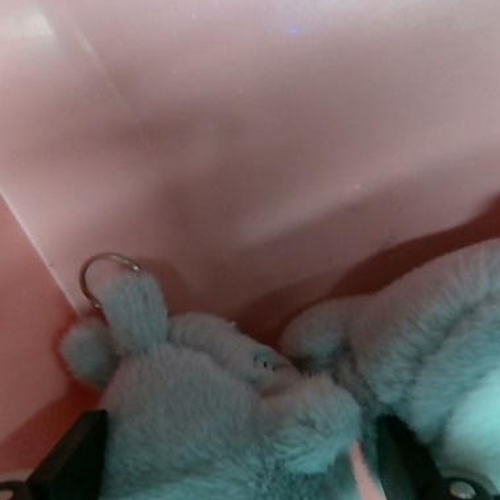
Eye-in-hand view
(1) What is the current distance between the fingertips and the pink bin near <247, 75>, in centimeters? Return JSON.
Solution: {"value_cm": 10.8}
